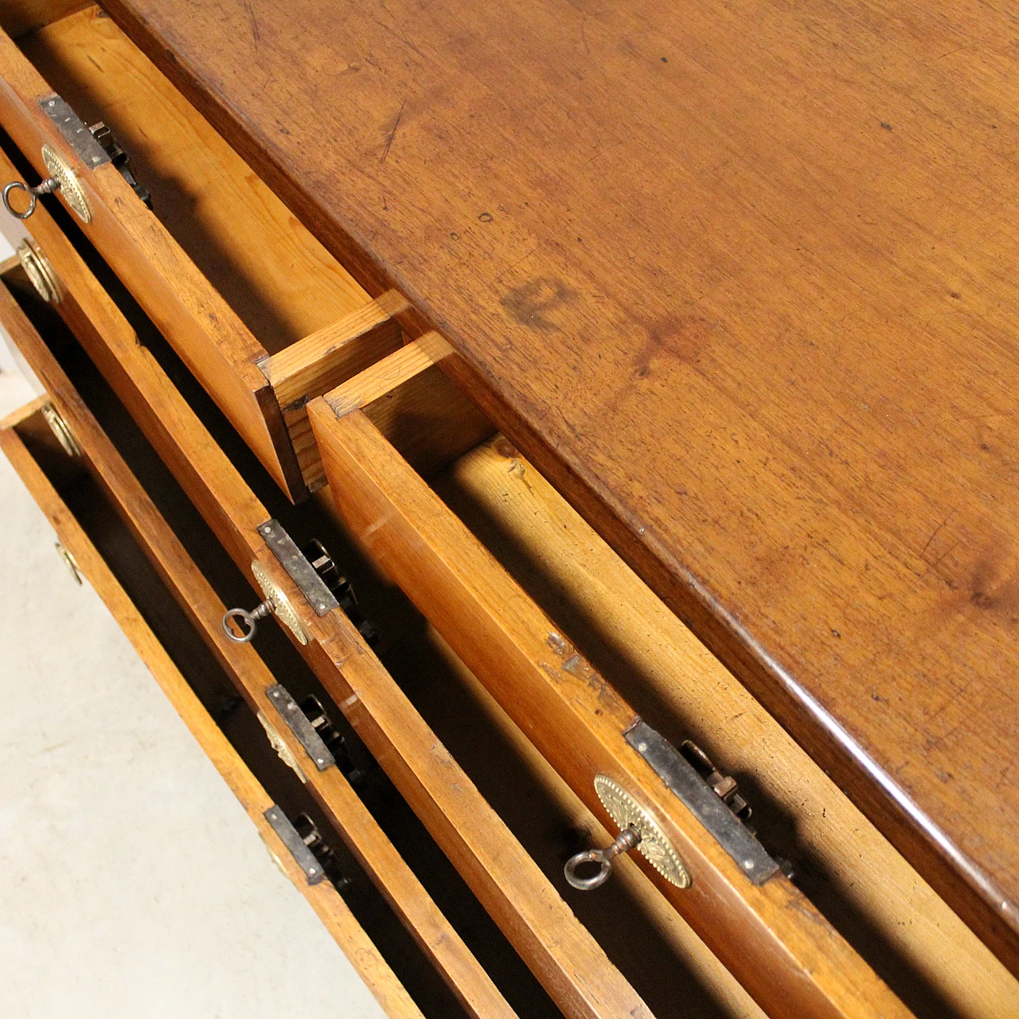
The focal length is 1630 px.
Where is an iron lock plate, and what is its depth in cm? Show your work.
Location: (702, 801)
Opposite edges: (633, 726), (770, 876)
Apparent size = √((770 - 633)² + (876 - 726)²) = 203 px
True size ≈ 8.5 cm
Depth = focal length · true size / apparent size = 1630 · 8.5 / 203 = 68.3 cm
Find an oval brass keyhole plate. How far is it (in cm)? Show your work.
Location: (645, 828)
Opposite edges: (596, 774), (689, 887)
Apparent size = √((689 - 596)² + (887 - 774)²) = 146 px
True size ≈ 6.3 cm
Depth = focal length · true size / apparent size = 1630 · 6.3 / 146 = 70.3 cm
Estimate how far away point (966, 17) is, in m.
0.849
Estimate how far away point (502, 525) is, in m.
0.915
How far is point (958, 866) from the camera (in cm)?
62.1
